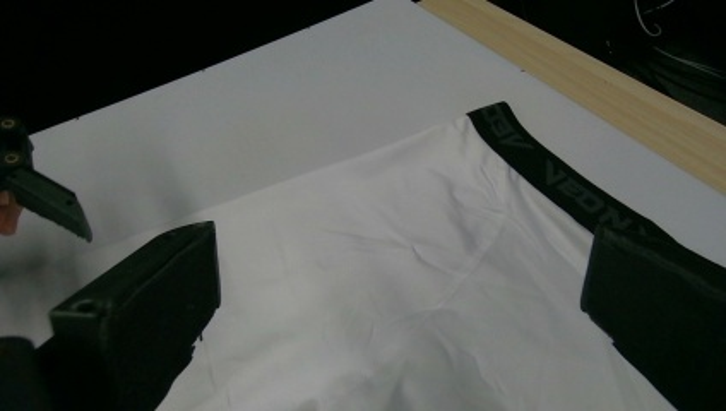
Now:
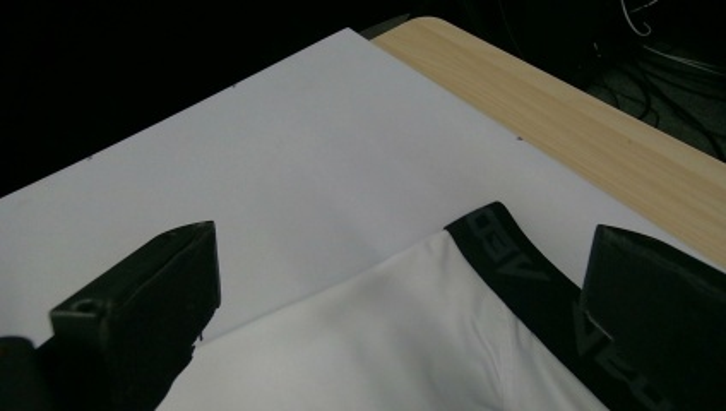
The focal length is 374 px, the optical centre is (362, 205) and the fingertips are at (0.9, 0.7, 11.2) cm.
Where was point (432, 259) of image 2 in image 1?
[456, 132]
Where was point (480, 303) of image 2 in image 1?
[486, 159]
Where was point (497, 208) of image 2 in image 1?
[503, 105]
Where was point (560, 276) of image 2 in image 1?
[542, 148]
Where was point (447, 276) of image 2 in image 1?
[466, 143]
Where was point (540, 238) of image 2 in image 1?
[530, 128]
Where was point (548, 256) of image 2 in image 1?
[535, 137]
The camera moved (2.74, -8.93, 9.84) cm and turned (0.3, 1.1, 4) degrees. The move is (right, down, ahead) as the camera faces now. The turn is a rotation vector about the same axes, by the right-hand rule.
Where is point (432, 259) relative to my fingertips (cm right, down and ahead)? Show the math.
Match in image 1: (456, 132)
Lens distortion: small
Without the rotation = (456, 132) rotated by (-0.3, -1.1, -4) degrees = (443, 128)
Shift in y = 128 - 259 = -131 px
Pixels from centre = 128 - 205 = -77 px
Depth = (focal length × move down - pixels from centre × move ahead) / shift = (374 × (-8.93) - (-77) × 9.84) / (-131) = (-3339.82 - (-757.68)) / (-131) = -2582.14 / (-131) = 19.7 cm
Right of the camera = (x - centre x) × depth / focal length = (432 - 362) × 19.7 / 374 = 3.7 cm
Down from the camera = (y - centre y) × depth / focal length = (259 - 205) × 19.7 / 374 = 2.8 cm
From the fingertips = (right, down, depth) - fingertips = (3.7, 2.8, 19.7) - (0.9, 0.7, 11.2) = (2.8, 2.1, 8.5) cm
Would the fingertips close on that exact spot? no
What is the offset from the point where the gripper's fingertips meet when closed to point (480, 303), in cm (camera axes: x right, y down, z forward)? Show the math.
Match in image 1: (486, 159)
Lens distortion: small
Without the rotation = (486, 159) rotated by (-0.3, -1.1, -4) degrees = (475, 153)
Shift in y = 153 - 303 = -150 px
Pixels from centre = 153 - 205 = -52 px
Depth = (focal length × move down - pixels from centre × move ahead) / shift = (374 × (-8.93) - (-52) × 9.84) / (-150) = (-3339.82 - (-511.68)) / (-150) = -2828.14 / (-150) = 18.9 cm
Right of the camera = (x - centre x) × depth / focal length = (480 - 362) × 18.9 / 374 = 6.0 cm
Down from the camera = (y - centre y) × depth / focal length = (303 - 205) × 18.9 / 374 = 5.0 cm
From the fingertips = (right, down, depth) - fingertips = (6.0, 5.0, 18.9) - (0.9, 0.7, 11.2) = (5.1, 4.3, 7.7) cm
Would the fingertips close on that exact spot? no
